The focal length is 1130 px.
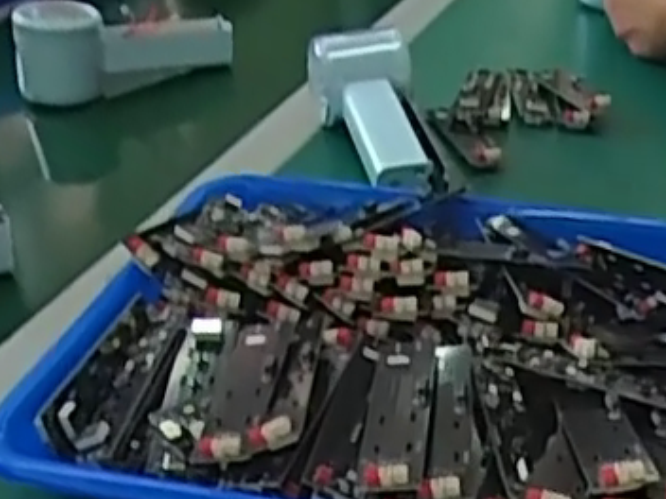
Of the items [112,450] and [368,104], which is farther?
[368,104]

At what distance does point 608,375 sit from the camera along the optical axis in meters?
0.455

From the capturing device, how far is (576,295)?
52.1cm

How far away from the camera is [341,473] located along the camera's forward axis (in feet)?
1.341

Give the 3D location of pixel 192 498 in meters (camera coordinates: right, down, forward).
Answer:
(-0.049, 0.087, 0.399)

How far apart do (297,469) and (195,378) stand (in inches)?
3.07

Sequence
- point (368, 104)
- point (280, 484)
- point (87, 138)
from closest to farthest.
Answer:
point (280, 484) → point (368, 104) → point (87, 138)

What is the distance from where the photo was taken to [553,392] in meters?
0.451

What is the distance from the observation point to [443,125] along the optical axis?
729 millimetres

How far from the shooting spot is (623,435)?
1.379 ft

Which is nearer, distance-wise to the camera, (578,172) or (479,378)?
(479,378)

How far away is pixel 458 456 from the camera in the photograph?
0.406 metres

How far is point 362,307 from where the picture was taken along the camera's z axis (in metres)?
0.502

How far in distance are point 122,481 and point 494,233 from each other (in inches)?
8.86

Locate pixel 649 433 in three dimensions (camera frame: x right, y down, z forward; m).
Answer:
(0.120, 0.070, 0.423)

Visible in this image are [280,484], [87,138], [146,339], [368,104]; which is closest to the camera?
[280,484]

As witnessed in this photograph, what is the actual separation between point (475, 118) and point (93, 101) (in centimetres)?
27.4

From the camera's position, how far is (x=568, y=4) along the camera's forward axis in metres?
0.939

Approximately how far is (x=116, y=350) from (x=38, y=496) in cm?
8.5

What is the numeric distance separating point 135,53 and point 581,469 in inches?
20.08

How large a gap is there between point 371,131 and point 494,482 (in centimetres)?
30.2

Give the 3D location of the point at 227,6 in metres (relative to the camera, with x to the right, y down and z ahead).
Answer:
(-0.158, -0.367, 1.728)

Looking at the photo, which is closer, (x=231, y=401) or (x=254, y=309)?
(x=231, y=401)
